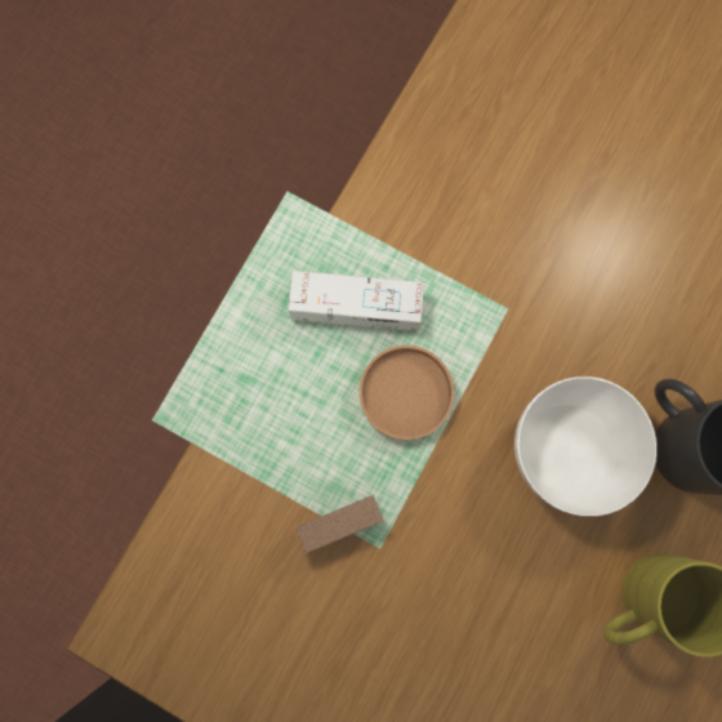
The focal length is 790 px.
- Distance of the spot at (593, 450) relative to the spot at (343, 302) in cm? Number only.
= 27.8
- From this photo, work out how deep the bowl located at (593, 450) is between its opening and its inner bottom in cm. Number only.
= 5.9
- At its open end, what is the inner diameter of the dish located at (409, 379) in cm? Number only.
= 8.5
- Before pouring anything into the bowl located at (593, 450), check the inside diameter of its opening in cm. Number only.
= 12.0
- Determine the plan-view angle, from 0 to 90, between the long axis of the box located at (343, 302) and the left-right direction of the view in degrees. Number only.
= 5
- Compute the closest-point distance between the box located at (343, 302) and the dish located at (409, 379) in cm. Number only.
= 1.8
